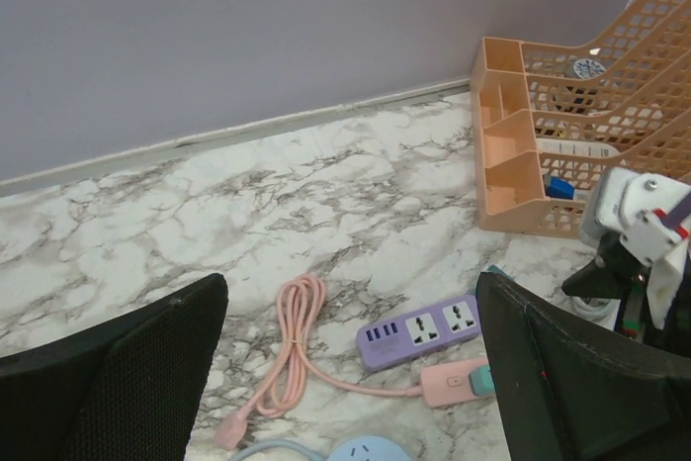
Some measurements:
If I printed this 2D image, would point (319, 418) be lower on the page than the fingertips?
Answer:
Yes.
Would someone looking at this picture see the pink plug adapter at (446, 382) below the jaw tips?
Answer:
Yes.
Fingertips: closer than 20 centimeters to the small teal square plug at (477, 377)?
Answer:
no
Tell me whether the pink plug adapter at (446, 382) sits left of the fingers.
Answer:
no
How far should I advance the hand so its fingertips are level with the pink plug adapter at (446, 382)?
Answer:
Looks like 3.8 inches.
